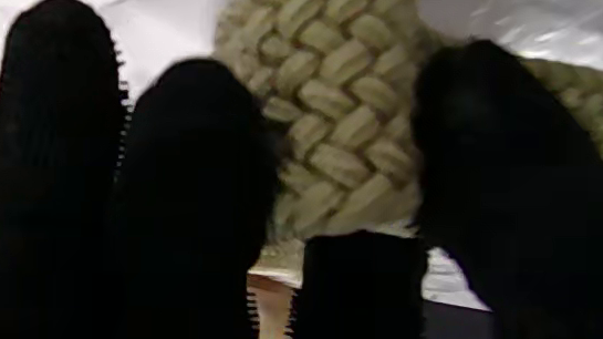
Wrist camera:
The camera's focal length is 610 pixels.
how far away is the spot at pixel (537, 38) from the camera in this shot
130 mm.
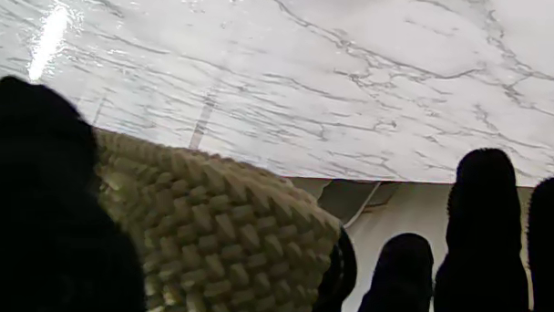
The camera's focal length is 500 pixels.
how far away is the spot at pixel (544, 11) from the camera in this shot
190 mm.
